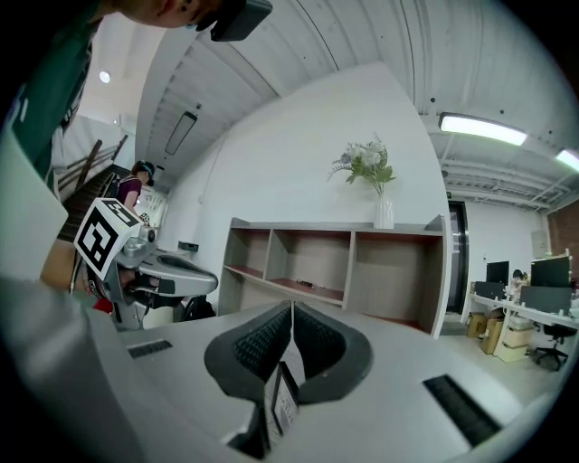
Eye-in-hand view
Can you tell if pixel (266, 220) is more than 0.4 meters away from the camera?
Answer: Yep.
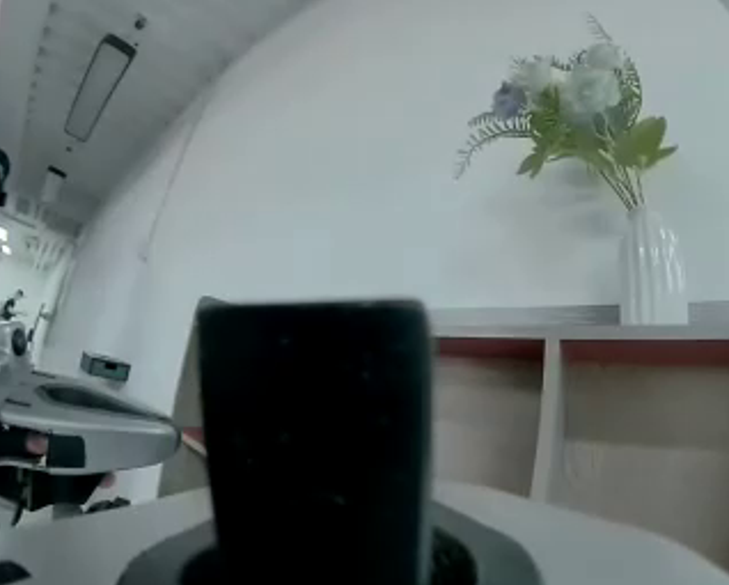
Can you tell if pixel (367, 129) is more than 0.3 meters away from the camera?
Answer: Yep.
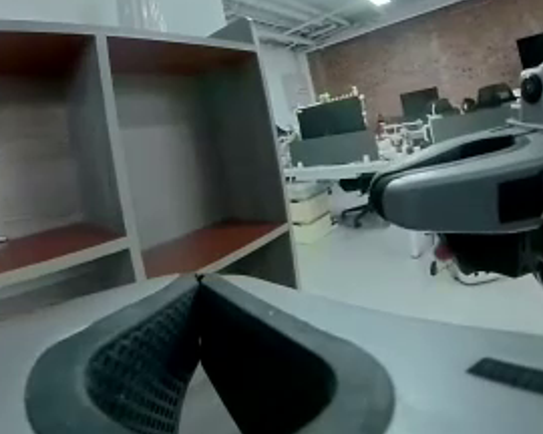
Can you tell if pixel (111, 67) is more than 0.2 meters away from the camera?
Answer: Yep.
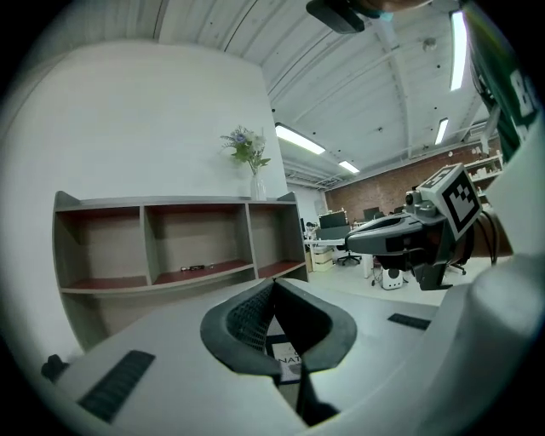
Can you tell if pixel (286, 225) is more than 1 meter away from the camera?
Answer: Nope.
